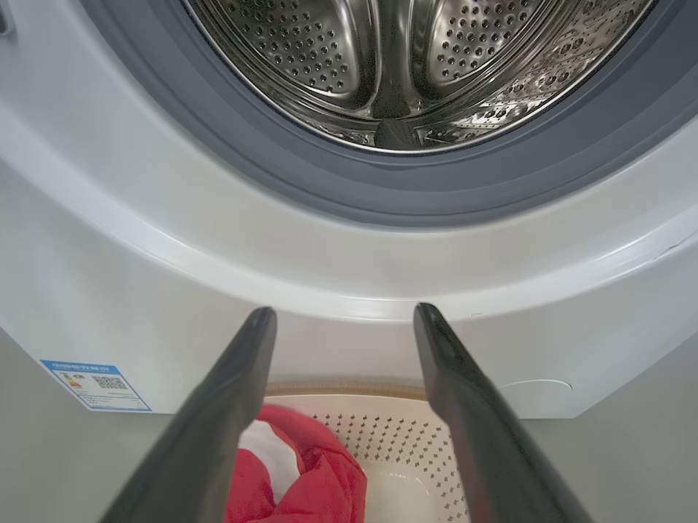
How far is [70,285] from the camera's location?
9.40 inches

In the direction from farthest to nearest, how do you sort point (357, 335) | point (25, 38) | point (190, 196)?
point (357, 335)
point (190, 196)
point (25, 38)

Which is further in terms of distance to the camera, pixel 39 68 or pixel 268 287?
pixel 268 287

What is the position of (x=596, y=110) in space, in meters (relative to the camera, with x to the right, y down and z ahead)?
(0.147, -0.090, 0.207)

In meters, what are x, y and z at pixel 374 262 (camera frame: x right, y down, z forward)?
(0.019, 0.002, 0.263)

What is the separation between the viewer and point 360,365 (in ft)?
1.077

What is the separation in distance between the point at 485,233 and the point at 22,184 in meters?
0.274

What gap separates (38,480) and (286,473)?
0.278 meters

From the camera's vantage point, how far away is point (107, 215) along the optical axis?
0.211 meters

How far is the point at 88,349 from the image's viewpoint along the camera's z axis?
0.974 feet

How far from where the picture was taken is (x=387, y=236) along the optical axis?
24.5 cm

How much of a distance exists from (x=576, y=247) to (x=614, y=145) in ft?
0.259

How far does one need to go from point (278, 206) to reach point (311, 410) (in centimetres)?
20.5

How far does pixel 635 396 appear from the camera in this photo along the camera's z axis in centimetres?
48.0

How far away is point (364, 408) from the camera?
1.106ft

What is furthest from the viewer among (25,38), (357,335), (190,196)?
(357,335)

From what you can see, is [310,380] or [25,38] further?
[310,380]

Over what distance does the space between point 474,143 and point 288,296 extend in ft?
0.592

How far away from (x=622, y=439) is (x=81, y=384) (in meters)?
0.614

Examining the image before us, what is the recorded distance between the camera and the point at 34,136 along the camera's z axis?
0.179 metres

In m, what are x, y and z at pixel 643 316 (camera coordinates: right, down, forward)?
(0.248, 0.047, 0.295)

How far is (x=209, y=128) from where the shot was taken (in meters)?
0.185
